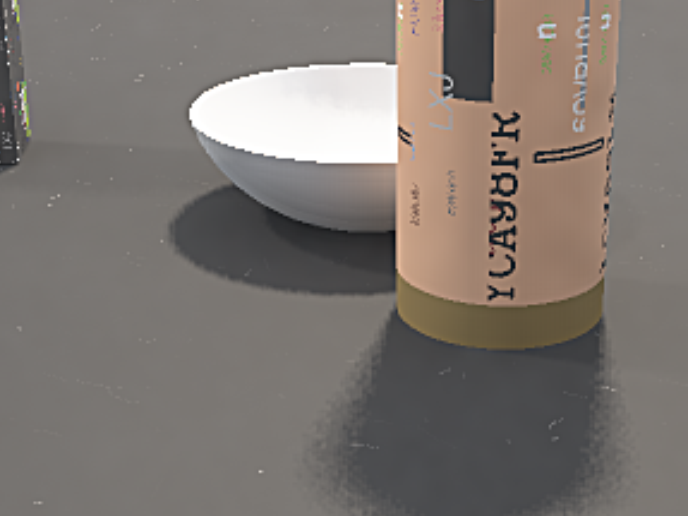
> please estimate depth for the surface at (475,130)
452 millimetres
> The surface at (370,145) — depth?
641 millimetres
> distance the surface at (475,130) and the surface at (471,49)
25 millimetres
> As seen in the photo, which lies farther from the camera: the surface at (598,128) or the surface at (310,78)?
The surface at (310,78)
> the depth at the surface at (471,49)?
443 millimetres
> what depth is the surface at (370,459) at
413 millimetres
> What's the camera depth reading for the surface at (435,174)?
465 millimetres
